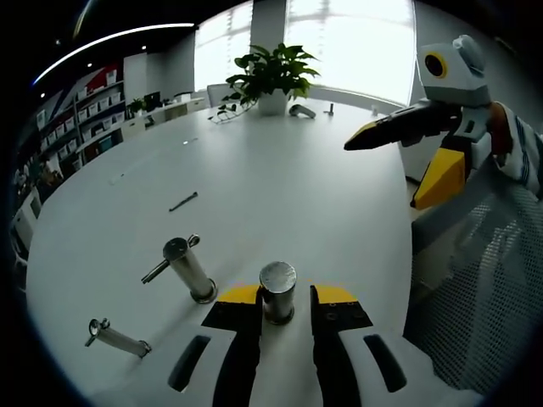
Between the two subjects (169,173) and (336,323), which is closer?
(336,323)

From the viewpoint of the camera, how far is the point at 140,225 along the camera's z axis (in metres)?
0.197

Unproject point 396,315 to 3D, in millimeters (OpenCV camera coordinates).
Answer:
(107, 102, 123)

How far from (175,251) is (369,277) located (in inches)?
6.87

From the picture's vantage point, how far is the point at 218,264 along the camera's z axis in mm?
167

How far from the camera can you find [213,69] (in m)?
2.716

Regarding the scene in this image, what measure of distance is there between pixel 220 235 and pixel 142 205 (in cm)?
17.0

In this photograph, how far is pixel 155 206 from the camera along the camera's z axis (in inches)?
9.11

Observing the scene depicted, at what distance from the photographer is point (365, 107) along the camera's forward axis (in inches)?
73.44

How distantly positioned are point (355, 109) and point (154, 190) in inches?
62.30

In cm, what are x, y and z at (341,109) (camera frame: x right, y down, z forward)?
(43.1, -72.8, 114.7)

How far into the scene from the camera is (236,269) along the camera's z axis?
165 mm

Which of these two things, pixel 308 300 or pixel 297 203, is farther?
pixel 297 203

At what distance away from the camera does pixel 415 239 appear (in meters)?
0.214

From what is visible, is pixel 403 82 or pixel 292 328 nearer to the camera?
pixel 292 328

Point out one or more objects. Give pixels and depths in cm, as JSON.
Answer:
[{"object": "white table", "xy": [280, 186], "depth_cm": 28.0}, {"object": "loose cotter pin", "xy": [183, 202], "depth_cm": 23.9}, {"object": "bare metal pin", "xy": [278, 283], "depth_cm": 9.0}]

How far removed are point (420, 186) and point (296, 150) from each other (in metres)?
0.345

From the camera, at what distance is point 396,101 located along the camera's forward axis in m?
1.628
